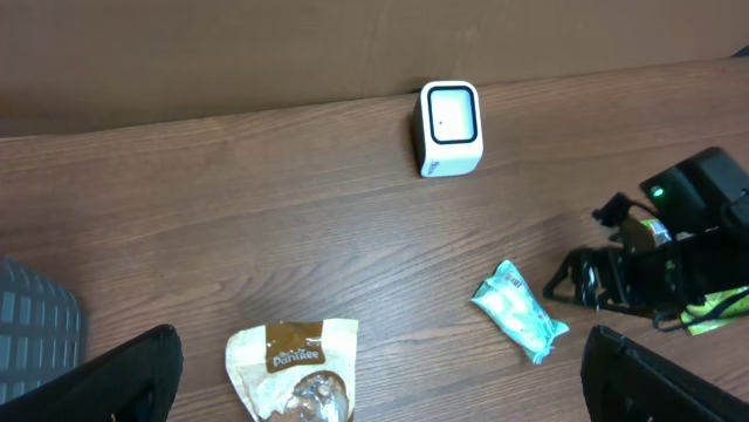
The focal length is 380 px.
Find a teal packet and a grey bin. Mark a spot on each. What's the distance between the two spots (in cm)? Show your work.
Teal packet: at (521, 311), depth: about 50.9 cm
Grey bin: at (41, 328), depth: about 35.7 cm
Offset in the image plane: about 51.2 cm
Depth offset = 50.9 - 35.7 = 15.2 cm
Total distance = sqrt(offset in the image plane^2 + depth offset^2) = sqrt(51.2^2 + 15.2^2) = 53.4 cm
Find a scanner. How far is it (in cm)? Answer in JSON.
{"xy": [451, 127], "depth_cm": 55.2}
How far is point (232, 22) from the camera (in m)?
0.450
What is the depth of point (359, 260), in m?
0.538
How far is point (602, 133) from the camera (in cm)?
68.9
